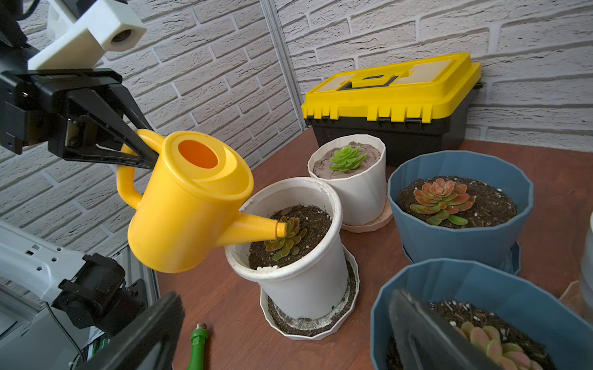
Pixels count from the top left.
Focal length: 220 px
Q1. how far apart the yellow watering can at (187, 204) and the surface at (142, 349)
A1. 12.1 cm.

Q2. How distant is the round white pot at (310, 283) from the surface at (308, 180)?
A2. 14.3 cm.

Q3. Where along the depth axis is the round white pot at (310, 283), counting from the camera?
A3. 26.6 cm.

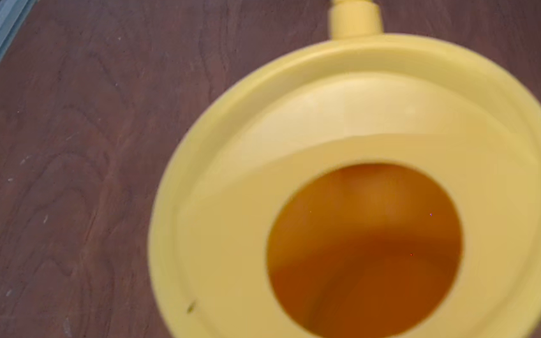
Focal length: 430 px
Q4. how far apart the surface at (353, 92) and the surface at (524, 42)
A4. 21.7 cm.

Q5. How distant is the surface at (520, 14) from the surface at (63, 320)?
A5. 32.1 cm.

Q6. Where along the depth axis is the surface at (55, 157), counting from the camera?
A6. 32.7 cm.

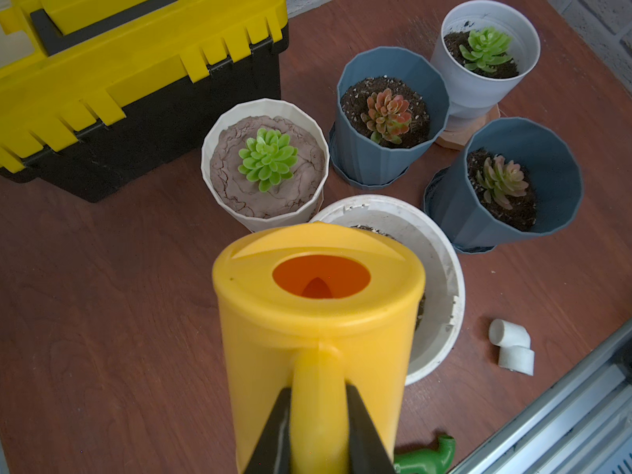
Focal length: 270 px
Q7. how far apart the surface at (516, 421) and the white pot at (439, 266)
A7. 26.5 cm.

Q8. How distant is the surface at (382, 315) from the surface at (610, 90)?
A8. 73.6 cm.

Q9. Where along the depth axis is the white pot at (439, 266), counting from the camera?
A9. 26.6 cm.

